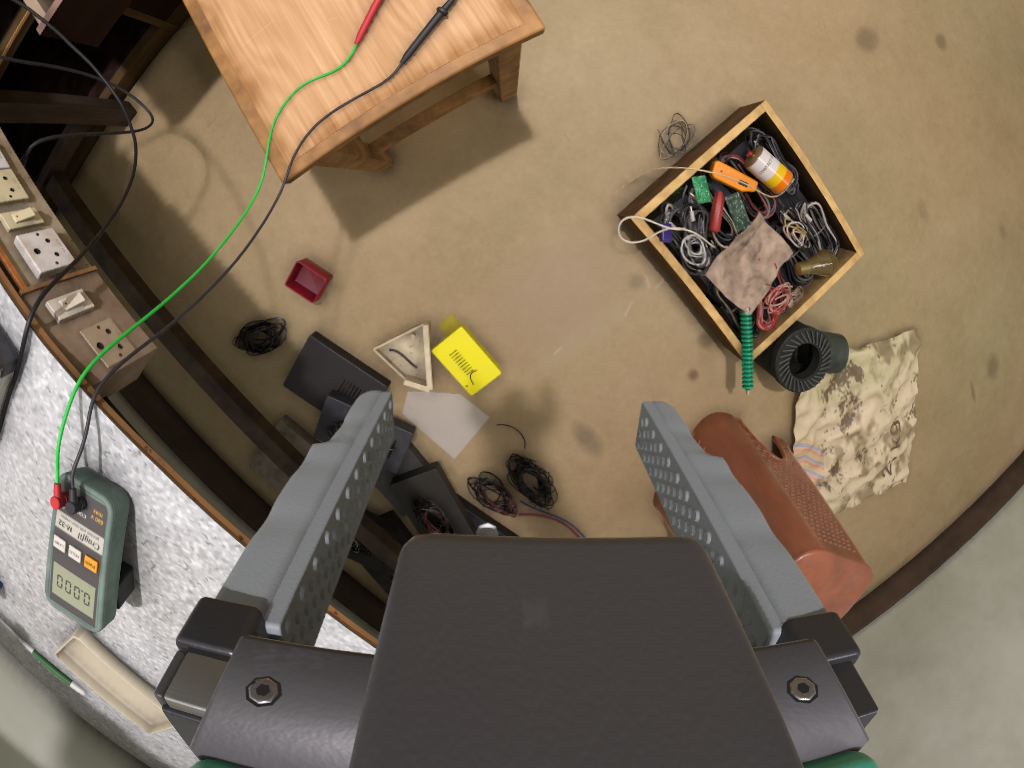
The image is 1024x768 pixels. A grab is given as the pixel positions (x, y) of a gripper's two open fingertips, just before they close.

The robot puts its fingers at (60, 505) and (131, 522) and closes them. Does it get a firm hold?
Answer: Yes

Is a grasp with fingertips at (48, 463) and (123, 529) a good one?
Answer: No

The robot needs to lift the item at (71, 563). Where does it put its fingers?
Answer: [[58, 488], [133, 535]]

